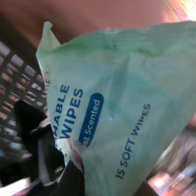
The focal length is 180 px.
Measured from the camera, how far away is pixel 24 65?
0.371 m

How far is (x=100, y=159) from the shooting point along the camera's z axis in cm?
7.6

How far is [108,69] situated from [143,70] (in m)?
0.015

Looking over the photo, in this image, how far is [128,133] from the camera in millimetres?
80

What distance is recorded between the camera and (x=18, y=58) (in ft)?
1.171

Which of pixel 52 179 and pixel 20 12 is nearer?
pixel 52 179

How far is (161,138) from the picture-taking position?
77 mm

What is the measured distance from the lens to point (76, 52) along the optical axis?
83 mm

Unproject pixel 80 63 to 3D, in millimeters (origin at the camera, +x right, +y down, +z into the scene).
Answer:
(-8, -16, 82)

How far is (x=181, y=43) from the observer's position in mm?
80

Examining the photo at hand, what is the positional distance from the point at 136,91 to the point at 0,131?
35.2 cm

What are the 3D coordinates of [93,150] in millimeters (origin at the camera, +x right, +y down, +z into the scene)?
(-2, 23, 79)

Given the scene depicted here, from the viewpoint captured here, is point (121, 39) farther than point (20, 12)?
No

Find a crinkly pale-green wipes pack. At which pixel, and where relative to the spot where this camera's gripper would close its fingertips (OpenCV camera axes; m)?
[141, 109], offset (0.020, -0.029, -0.017)

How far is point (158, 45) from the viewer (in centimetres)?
8.0

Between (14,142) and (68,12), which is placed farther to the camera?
(14,142)

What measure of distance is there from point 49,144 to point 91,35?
0.197 meters

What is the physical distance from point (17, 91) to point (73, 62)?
0.323m
